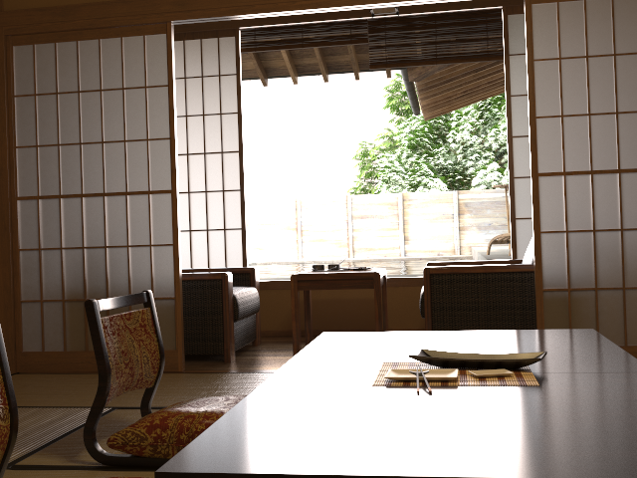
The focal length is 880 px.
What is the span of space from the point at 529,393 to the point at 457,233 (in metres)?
10.3

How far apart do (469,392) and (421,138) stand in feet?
49.8

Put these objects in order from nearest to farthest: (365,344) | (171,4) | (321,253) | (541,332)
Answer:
(365,344) → (541,332) → (171,4) → (321,253)

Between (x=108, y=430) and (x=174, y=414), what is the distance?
2.13 ft

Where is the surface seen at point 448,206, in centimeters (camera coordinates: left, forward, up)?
(-180, 1231, 45)

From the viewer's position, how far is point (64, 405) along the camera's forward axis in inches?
155

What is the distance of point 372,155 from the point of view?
20.8m

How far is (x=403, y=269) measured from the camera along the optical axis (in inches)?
354

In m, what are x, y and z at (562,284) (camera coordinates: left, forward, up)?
(-1.98, 7.25, -0.37)

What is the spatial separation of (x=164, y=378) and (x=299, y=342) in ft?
3.19

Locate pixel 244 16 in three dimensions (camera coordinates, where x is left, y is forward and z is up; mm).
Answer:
(406, 4792, 1216)

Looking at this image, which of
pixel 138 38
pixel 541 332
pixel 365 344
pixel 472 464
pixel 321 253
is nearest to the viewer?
pixel 472 464

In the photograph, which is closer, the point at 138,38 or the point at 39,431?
the point at 39,431

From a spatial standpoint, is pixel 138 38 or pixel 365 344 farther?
pixel 138 38

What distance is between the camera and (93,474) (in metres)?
2.78

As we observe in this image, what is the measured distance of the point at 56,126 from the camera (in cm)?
875

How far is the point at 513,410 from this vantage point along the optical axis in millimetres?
1857

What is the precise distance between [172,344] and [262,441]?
6.23 m

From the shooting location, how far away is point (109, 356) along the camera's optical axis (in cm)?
293

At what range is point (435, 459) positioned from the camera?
1.48 meters

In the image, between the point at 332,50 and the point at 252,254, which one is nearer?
the point at 332,50

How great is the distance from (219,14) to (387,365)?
2.86 m

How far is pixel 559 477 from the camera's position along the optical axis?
1.36m
